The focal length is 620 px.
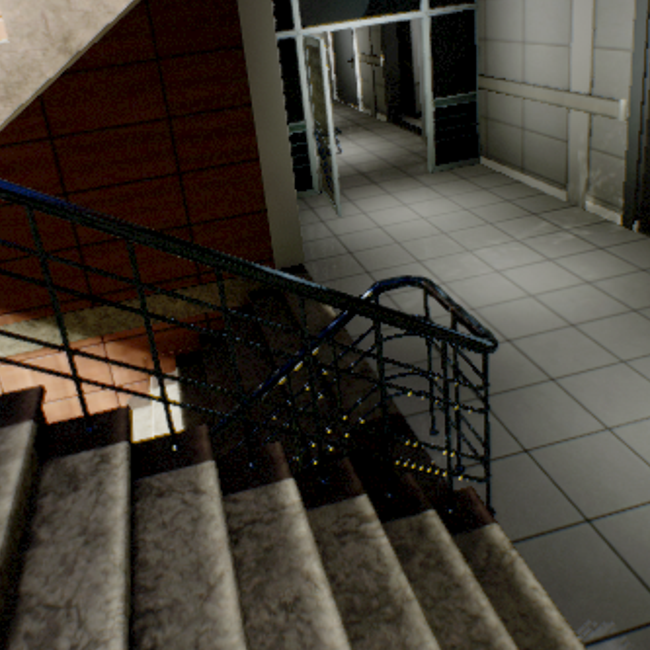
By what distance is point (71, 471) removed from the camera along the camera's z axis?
2209 millimetres

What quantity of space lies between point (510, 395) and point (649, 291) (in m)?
1.76

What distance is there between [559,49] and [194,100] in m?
3.78

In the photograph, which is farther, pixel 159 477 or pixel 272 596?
pixel 159 477

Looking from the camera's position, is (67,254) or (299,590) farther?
(67,254)

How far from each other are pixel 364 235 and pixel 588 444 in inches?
135

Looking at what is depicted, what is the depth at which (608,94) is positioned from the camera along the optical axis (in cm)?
577

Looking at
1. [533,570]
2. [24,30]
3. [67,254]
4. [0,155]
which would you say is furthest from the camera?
[67,254]

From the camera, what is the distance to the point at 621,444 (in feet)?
12.0

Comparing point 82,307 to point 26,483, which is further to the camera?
point 82,307

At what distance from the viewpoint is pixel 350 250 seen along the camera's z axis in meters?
6.24

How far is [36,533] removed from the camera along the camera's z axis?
6.51 feet

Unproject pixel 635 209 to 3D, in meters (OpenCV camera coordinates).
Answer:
(2.82, -1.11, 5.91)

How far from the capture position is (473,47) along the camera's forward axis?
757 centimetres

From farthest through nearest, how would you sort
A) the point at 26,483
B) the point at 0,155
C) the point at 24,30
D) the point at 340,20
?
the point at 340,20 > the point at 0,155 > the point at 24,30 > the point at 26,483

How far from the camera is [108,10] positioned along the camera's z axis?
7.61 ft

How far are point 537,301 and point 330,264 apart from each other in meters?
1.90

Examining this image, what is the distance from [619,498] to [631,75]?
12.6 ft

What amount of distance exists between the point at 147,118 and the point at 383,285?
292cm

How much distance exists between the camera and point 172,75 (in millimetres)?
4931

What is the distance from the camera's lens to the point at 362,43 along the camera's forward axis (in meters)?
11.4

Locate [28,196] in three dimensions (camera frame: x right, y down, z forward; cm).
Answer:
(-97, -42, 191)

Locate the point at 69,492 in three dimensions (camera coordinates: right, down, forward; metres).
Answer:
(-0.86, 0.54, 2.12)
